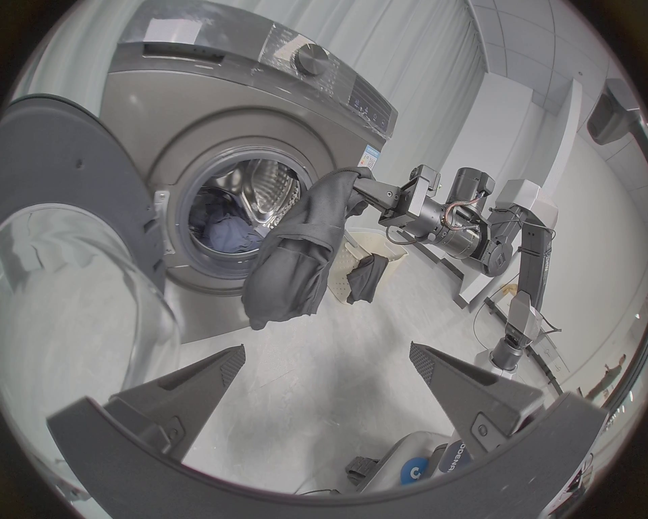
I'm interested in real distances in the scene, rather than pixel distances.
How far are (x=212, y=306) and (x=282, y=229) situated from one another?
39.5 cm

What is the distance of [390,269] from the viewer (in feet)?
3.128

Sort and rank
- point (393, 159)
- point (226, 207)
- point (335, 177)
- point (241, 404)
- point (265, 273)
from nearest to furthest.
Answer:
1. point (335, 177)
2. point (265, 273)
3. point (241, 404)
4. point (226, 207)
5. point (393, 159)

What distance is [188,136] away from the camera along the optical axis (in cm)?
18.9

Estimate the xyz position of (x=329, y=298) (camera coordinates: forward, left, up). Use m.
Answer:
(0.943, -0.029, -0.222)

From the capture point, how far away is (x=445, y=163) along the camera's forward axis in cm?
187.0

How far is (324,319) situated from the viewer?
817 mm

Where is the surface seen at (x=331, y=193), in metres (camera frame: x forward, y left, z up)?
(0.198, -0.009, 0.076)

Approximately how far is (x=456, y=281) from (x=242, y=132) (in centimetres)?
279.7

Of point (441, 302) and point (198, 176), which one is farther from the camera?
point (441, 302)

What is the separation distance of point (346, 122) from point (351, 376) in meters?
0.834

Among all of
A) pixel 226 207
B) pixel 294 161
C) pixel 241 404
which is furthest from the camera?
pixel 226 207

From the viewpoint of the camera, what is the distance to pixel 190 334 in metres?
0.447

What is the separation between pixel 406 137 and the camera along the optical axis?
3.927ft

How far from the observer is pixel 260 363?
545 mm

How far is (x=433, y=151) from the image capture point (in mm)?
1556

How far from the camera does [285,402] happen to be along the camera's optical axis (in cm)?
46.8

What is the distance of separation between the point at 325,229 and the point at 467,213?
7.94 inches

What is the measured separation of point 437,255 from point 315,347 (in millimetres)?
2304

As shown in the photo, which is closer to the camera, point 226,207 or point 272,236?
point 272,236

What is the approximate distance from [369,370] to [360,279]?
16.16 inches

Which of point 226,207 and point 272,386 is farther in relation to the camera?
point 226,207

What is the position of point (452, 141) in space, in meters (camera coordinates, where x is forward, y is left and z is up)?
(1.637, -1.622, 1.478)
